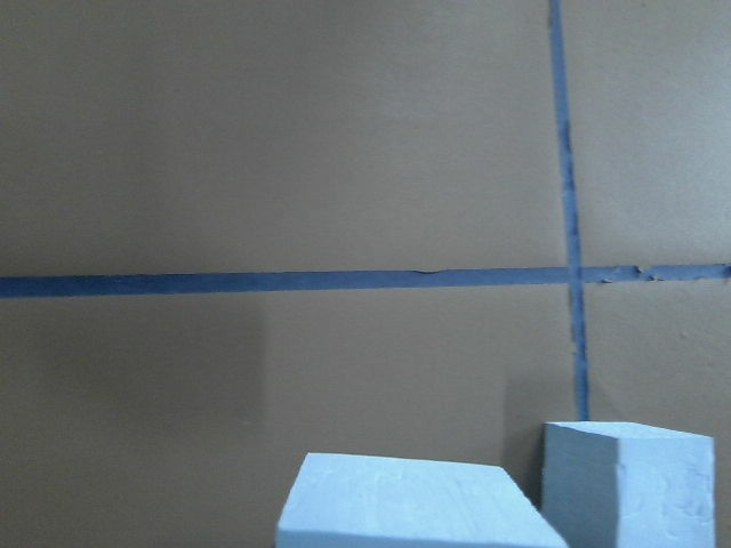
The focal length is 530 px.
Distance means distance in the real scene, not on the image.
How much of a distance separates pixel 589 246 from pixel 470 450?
146 millimetres

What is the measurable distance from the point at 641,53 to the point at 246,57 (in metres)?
0.264

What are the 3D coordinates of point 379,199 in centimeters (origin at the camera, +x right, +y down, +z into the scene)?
(0.8, -4.4, 29.8)

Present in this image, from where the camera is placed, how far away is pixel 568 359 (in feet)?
1.047

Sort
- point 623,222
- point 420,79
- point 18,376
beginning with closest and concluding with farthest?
1. point 18,376
2. point 420,79
3. point 623,222

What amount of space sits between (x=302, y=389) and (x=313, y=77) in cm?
17.0

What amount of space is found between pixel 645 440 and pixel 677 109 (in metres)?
0.235

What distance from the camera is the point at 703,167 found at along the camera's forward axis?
0.363 metres

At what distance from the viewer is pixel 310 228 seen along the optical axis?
285 millimetres

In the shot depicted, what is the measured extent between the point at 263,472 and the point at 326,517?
145 mm

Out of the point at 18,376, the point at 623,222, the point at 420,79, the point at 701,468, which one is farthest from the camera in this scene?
the point at 623,222

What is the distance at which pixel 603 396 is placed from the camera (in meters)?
0.323

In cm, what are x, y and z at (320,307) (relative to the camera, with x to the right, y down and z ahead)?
(-2.4, 1.6, 28.2)

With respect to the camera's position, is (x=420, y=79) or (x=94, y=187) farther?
(x=420, y=79)

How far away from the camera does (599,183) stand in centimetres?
33.8

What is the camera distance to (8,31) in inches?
10.00

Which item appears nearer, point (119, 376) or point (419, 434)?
point (119, 376)

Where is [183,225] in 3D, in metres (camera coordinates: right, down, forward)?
(-0.092, -0.026, 0.268)

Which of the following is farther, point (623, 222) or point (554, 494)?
point (623, 222)

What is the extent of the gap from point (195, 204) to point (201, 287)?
42 mm

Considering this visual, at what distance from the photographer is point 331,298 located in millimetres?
285

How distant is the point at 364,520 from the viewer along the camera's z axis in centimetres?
13.3

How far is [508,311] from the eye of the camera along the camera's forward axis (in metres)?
0.312
